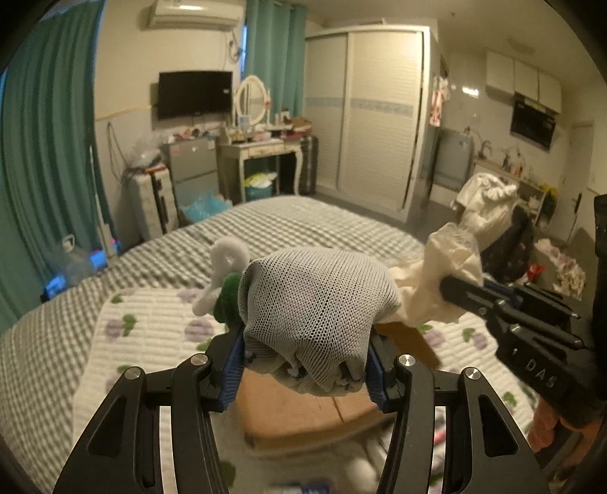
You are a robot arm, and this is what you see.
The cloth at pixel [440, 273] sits 0.13 m from the camera.
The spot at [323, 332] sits 0.08 m from the camera.
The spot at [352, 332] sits 0.08 m from the camera.
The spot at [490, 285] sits 0.12 m from the camera.
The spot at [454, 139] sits 2.37 m from the camera.
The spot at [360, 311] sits 0.08 m from the camera.
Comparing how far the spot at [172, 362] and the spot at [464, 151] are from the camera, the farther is the spot at [464, 151].
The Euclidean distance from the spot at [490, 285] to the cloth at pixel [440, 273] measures 0.04 m.
